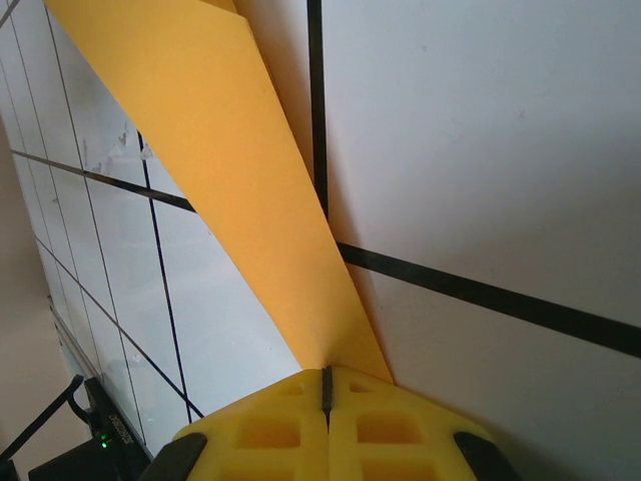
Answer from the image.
Checking the spot at (262, 246) against the spot at (115, 168), the one with less depth is the spot at (262, 246).
The spot at (611, 432) is at a depth of fifty-three millimetres.
Going straight from the spot at (66, 35) to the spot at (115, 168) covers seventy millimetres.
The estimated depth of the spot at (66, 35) from the camera is one hundred eighty-six millimetres.
Seen from the camera, of the spot at (128, 91) and the spot at (403, 146) the further one is the spot at (128, 91).
From the lens, the spot at (346, 251) is about eighty-three millimetres away.
